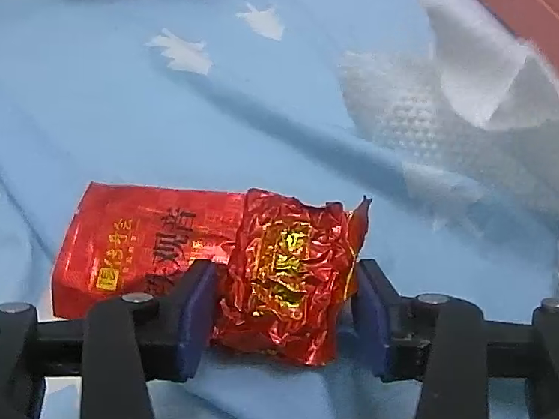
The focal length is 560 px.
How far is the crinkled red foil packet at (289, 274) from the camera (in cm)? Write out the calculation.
Real size ≈ 4.4 cm
Edges: (272, 355), (305, 205)
Size in pixels = √((305 - 272)² + (355 - 205)²) = 154 px
Distance from the camera = focal length × real size / size in pixels = 560 × 4.4 / 154 = 16.0 cm
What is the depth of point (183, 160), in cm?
21.8
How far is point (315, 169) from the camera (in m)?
0.221
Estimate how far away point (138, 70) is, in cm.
25.1
